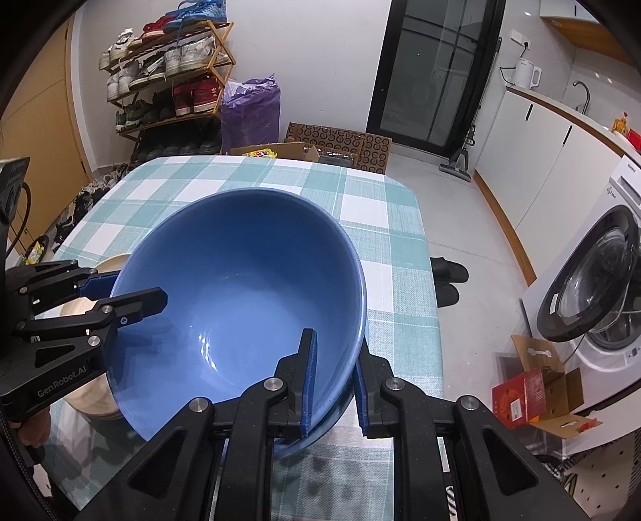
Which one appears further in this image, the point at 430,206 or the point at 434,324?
the point at 430,206

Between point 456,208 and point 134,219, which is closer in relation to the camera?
point 134,219

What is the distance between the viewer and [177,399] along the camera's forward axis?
0.13 metres

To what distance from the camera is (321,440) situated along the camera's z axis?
0.18 meters

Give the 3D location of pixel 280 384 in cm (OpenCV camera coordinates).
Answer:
(-1.8, 3.6, 7.7)

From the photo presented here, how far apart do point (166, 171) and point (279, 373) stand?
56.8 centimetres

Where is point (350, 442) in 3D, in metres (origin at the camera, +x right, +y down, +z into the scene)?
(0.016, 0.146, 0.183)

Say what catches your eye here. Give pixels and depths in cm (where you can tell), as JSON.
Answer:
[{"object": "dark glass door", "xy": [432, 72]}, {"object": "shoe rack", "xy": [168, 80]}, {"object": "purple bag", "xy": [251, 108], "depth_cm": 71.2}, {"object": "kettle", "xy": [527, 74]}]

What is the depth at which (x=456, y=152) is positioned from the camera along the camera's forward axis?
150.6cm

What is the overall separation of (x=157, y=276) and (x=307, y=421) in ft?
0.53

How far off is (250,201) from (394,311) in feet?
0.64

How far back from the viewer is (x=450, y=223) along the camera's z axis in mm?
1192

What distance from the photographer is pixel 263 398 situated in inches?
2.75

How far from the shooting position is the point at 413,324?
267 mm

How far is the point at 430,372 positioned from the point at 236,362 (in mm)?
190

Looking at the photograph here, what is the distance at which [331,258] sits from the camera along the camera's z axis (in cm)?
14.7

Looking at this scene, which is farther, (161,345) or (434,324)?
(434,324)

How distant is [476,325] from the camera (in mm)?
805
